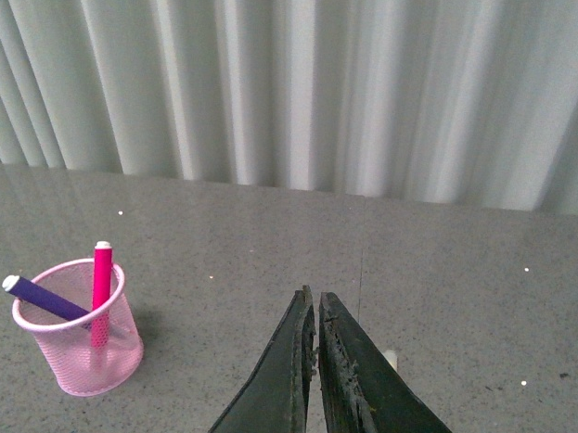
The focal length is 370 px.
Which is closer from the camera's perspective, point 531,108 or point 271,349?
point 271,349

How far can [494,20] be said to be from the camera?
502 millimetres

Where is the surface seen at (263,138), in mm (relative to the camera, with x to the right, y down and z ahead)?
(-48, -144, 687)

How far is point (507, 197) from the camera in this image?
62.9cm

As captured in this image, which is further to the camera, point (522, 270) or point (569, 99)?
point (569, 99)

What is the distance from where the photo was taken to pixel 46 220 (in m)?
0.589

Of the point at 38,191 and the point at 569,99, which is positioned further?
the point at 38,191

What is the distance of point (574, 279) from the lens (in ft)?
1.527

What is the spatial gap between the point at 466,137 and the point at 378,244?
23.2cm

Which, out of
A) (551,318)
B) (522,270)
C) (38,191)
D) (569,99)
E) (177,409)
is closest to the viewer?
(177,409)

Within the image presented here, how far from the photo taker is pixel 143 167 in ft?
2.459

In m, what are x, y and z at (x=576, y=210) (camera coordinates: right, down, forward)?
(0.484, -0.011, 0.618)

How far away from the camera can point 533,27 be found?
20.12 inches

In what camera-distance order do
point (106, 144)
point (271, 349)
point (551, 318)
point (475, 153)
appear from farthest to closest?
point (106, 144) → point (475, 153) → point (551, 318) → point (271, 349)

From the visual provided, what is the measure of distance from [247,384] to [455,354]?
35.9cm

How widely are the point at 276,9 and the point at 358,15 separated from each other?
0.127 metres

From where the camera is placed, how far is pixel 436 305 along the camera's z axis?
424mm

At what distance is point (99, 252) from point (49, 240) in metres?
0.294

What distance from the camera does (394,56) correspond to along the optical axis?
1.824 feet

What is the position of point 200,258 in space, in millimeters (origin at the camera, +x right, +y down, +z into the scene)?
(-120, 57, 502)

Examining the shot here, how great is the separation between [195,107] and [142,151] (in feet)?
0.502

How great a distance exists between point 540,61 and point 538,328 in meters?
0.379

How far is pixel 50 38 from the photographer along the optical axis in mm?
639
